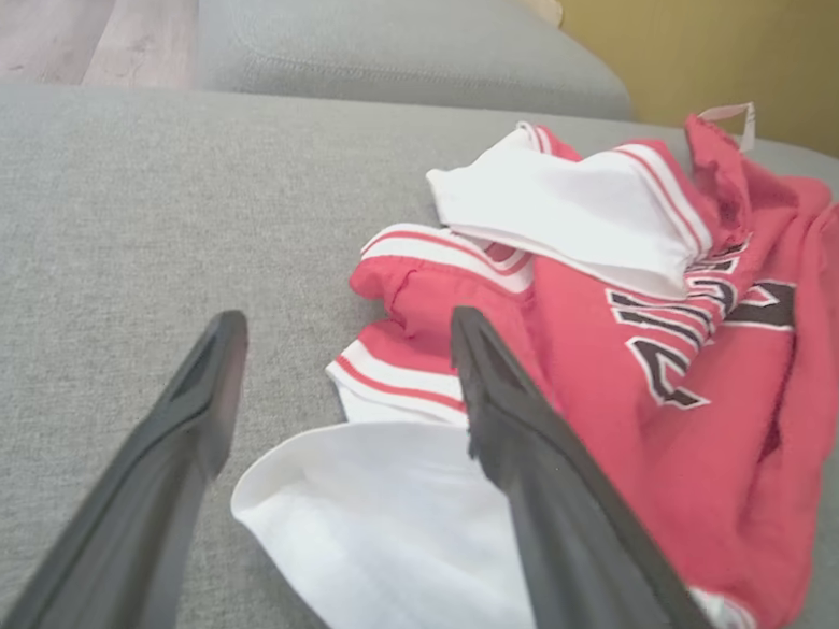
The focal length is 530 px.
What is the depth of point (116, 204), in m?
0.24
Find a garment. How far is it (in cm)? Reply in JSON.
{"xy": [672, 289], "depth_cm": 21.8}
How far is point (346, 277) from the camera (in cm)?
22.8
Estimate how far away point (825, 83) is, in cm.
63.2
